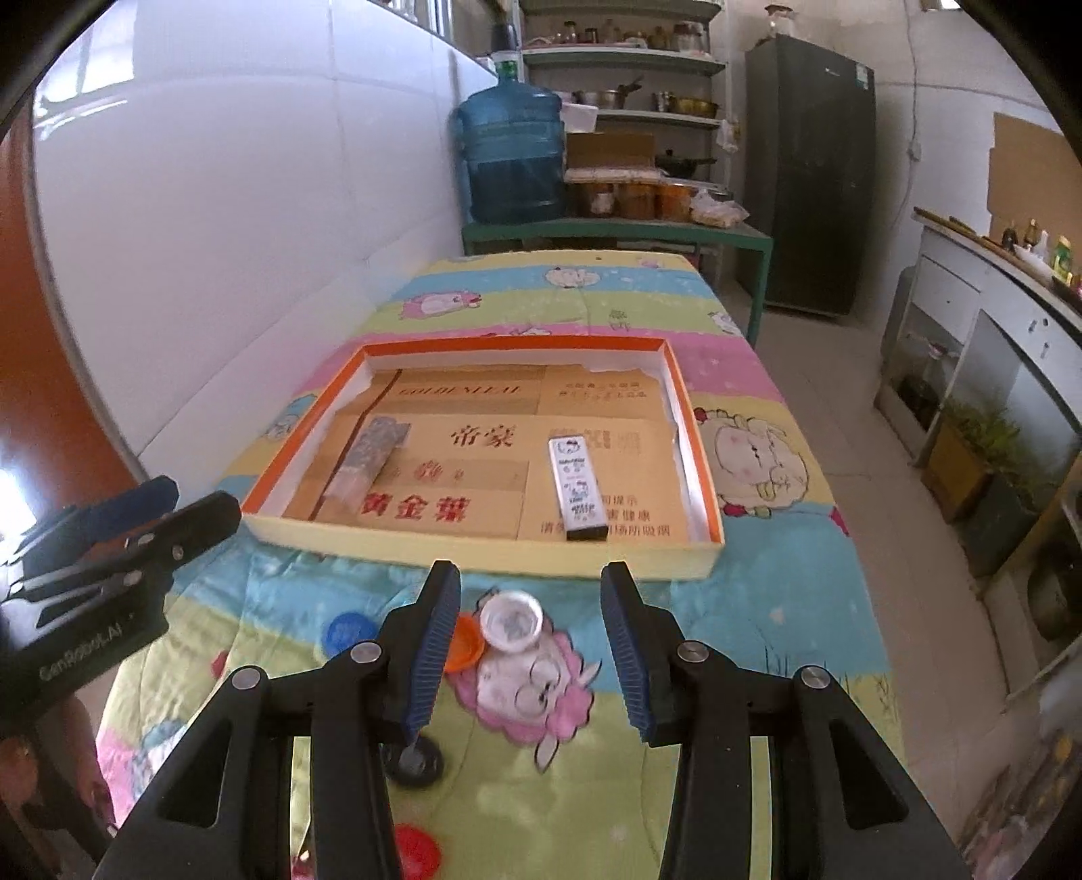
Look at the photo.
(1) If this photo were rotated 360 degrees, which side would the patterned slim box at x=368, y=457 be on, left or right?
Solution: left
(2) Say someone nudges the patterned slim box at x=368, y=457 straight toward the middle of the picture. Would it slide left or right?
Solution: right
